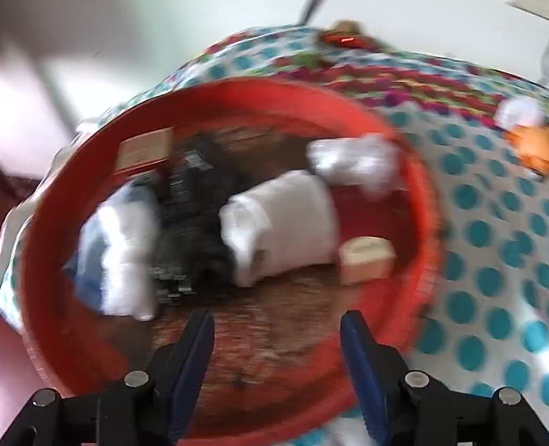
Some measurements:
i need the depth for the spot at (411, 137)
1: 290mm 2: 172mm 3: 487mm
1

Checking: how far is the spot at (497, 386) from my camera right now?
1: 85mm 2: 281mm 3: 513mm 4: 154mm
4

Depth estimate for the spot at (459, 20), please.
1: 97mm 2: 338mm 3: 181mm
2

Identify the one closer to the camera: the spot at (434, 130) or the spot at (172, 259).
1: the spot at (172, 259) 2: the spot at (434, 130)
1

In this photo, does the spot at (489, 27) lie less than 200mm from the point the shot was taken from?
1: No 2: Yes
1

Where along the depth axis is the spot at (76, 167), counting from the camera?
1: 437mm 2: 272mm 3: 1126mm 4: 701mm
2

